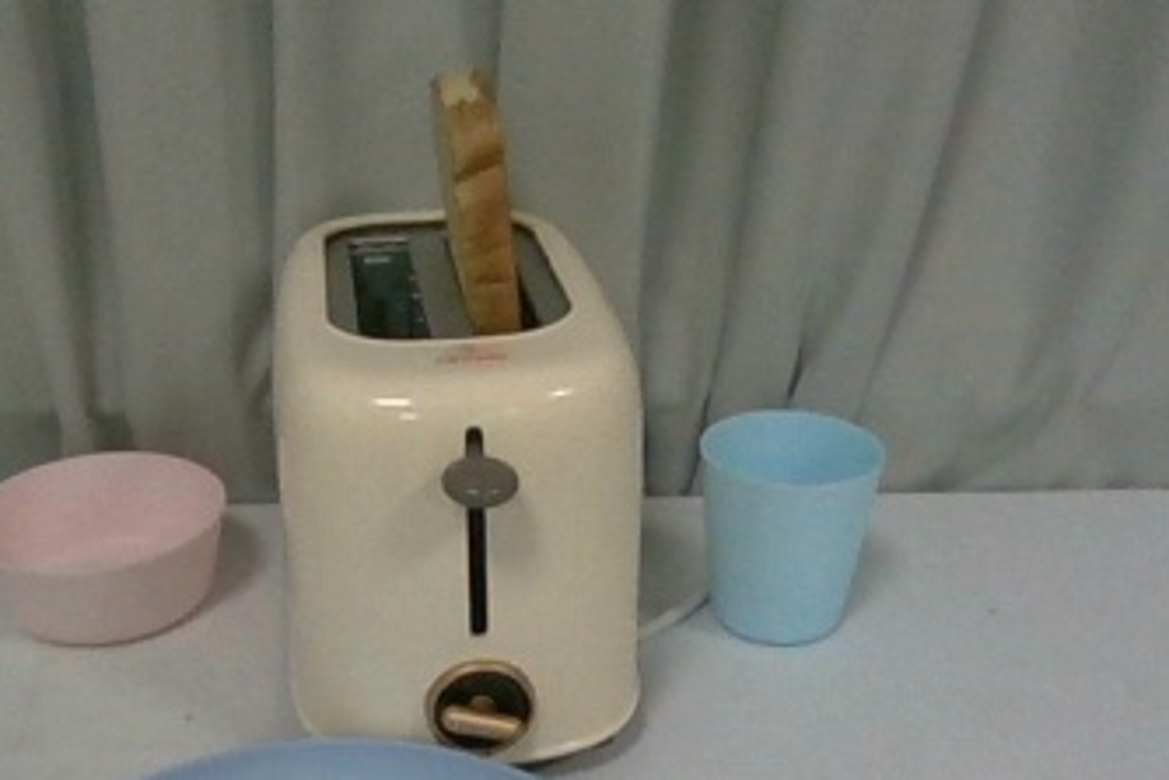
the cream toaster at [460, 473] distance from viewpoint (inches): 17.5
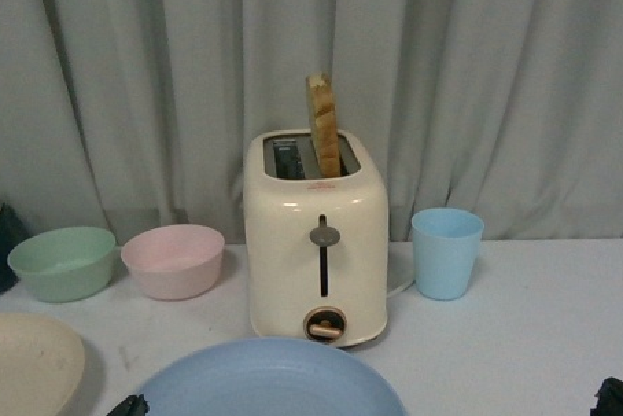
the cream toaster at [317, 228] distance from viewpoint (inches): 17.5
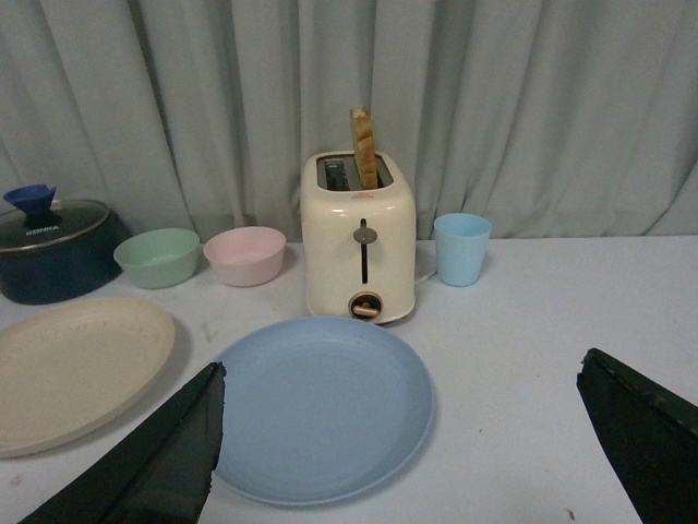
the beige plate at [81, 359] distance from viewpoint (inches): 19.2
